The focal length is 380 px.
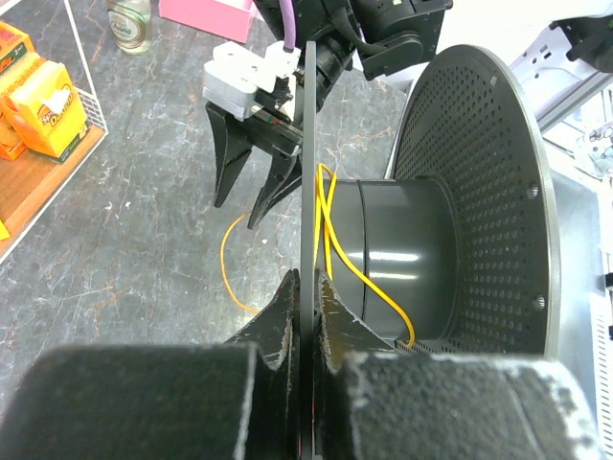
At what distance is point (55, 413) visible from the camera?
0.030m

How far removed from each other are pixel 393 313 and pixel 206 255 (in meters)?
0.426

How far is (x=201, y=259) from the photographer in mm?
536

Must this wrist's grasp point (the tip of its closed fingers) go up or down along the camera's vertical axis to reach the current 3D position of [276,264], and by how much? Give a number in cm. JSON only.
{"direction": "down", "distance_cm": 3.2}

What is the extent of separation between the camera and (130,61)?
643mm

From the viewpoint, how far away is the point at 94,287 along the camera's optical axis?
479 mm

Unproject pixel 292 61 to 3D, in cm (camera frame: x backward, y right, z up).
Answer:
(-24.7, -1.3, 11.1)

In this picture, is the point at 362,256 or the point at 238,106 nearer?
the point at 362,256

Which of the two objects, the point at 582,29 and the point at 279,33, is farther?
the point at 582,29

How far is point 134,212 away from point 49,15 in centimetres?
40.3

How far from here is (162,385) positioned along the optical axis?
0.031 m

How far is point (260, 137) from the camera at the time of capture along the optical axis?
0.346 metres

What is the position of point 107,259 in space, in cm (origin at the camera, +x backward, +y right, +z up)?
(-49.8, -27.4, -3.8)

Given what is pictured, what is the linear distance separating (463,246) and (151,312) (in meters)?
0.446

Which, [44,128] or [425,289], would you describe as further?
[44,128]

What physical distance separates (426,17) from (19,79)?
44.7cm

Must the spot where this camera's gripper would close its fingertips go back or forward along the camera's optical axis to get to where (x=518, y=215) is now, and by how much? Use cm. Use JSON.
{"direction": "back", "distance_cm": 4.0}

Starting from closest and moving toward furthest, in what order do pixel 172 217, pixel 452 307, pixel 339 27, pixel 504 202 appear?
pixel 504 202, pixel 452 307, pixel 339 27, pixel 172 217

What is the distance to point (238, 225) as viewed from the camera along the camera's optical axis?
575 millimetres

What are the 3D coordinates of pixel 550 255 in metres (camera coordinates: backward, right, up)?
(-0.095, 0.061, -0.006)

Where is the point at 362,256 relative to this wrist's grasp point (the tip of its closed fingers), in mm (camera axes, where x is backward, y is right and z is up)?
(-6, 23, 9)

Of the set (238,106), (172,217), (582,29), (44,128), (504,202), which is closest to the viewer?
(504,202)

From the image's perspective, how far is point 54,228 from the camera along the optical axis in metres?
0.495

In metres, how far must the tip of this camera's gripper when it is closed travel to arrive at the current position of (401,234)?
0.044

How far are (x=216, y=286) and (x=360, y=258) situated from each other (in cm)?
40.8

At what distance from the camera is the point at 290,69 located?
0.816 ft

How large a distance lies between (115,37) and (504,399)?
77.0 cm
